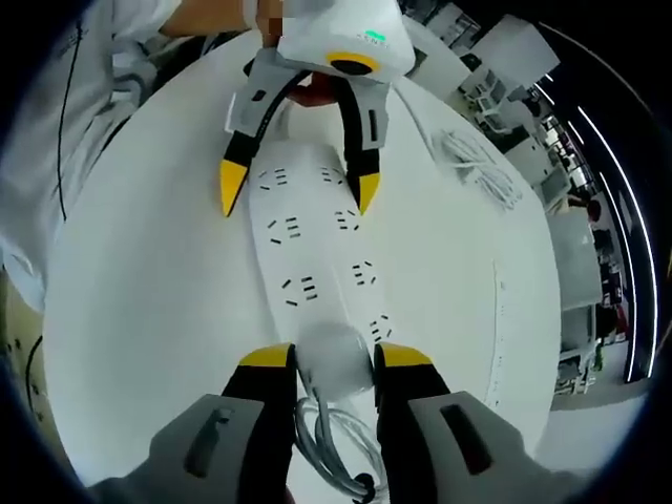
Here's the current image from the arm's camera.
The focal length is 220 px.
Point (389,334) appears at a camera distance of 7 in.
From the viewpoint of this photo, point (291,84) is 5 in away.
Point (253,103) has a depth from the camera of 5 in.
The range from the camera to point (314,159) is 7 in.
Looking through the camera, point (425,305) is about 9 in away.
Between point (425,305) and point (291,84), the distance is 9 in.
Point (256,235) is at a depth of 6 in.
